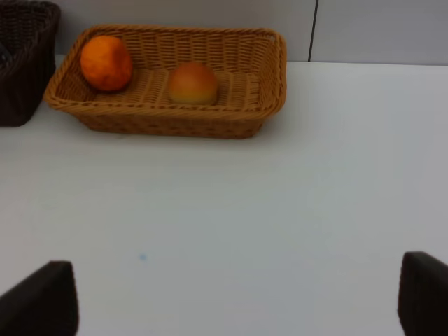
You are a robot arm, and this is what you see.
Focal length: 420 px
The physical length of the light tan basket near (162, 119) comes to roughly 29.4 centimetres.
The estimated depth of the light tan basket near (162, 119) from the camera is 50.6 centimetres.
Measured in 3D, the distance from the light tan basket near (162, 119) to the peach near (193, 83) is 7.1 centimetres.
